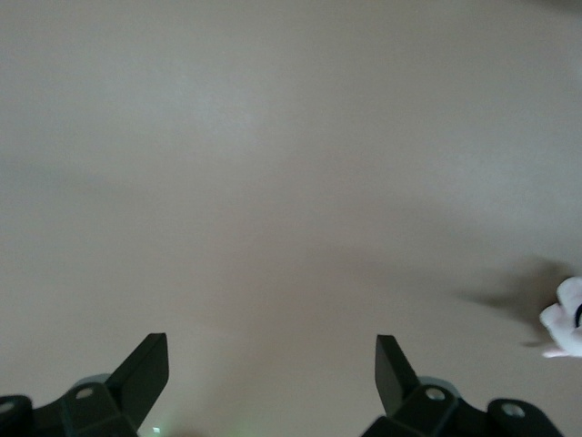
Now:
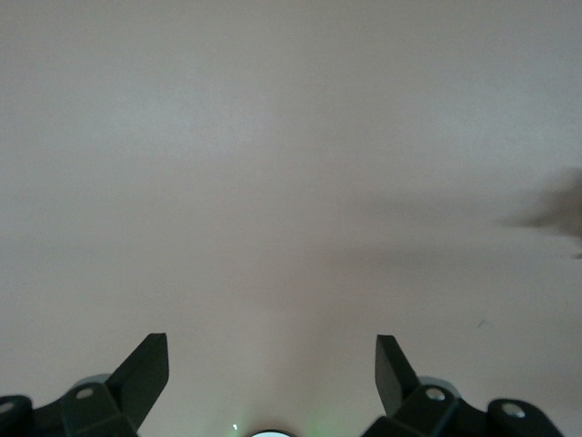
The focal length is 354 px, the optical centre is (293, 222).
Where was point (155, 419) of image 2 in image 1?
hidden
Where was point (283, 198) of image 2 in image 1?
[247, 221]
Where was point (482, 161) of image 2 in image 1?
[451, 230]
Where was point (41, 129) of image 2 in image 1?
[25, 101]
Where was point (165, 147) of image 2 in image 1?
[142, 145]
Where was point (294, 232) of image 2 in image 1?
[251, 257]
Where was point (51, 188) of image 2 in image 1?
[24, 159]
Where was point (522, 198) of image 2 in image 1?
[483, 274]
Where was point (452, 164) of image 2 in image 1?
[420, 226]
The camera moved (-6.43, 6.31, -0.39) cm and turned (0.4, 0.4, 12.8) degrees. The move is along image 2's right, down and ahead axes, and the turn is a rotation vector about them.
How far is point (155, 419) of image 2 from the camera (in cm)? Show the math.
In image 1: hidden, so can't triangulate
Estimated depth ≈ 70.3 cm
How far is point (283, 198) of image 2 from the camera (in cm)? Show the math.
In image 1: (247, 221)
Lens distortion: small
Corrected for the turn = (247, 221) rotated by (-0.4, -0.4, -12.8) degrees = (246, 234)
Shift in x = 246 − 283 = -37 px
Pixels from centre = 246 − 293 = -47 px
Depth = (focal length × move right − pixels from centre × move ahead) / shift = (354 × (-6.43) − (-47) × (-0.39)) / (-37) = (-2276.22 − 18.33) / (-37) = -2294.55 / (-37) = 62.0 cm
